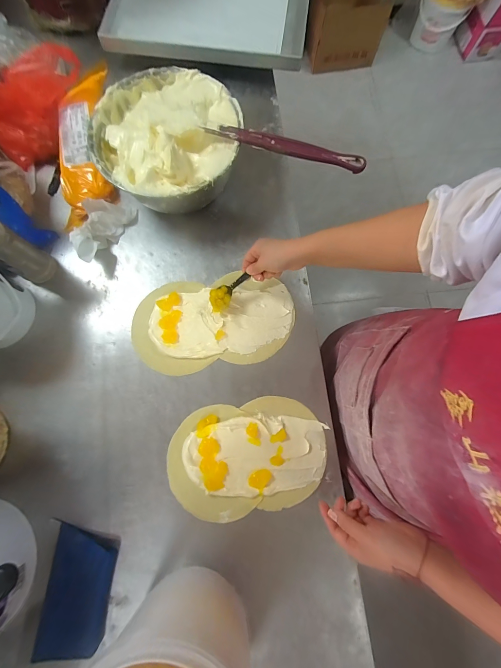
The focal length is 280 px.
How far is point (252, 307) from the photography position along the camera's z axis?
1.745ft

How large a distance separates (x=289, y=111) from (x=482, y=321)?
1.532 meters

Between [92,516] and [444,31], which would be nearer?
[92,516]

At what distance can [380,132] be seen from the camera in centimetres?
142.8

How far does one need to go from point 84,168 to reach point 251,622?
32.12 inches

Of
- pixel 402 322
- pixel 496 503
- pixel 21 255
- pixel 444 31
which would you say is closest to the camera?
pixel 496 503

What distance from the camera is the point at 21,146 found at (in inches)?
21.46

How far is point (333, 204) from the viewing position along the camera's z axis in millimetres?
1440

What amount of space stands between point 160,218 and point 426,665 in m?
1.704

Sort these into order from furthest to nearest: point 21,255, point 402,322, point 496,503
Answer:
point 21,255 → point 402,322 → point 496,503

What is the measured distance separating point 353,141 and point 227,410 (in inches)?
61.09

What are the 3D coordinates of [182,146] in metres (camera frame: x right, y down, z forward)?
(-0.121, -0.332, 0.498)

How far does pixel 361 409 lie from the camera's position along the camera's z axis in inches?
15.55

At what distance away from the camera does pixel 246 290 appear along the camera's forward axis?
538 millimetres

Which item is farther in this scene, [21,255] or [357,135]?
[357,135]

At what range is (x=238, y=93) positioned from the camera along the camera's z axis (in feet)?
2.081

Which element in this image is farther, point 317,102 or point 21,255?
point 317,102

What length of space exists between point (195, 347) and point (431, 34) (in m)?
2.030

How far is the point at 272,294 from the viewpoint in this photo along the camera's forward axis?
0.537m

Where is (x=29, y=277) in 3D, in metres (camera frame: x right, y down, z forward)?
(-0.401, -0.103, 0.513)

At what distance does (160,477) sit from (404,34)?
227.1 cm

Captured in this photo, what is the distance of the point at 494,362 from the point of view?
20.7 centimetres

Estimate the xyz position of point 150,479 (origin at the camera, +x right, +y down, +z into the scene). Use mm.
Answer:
(-168, 243, 471)
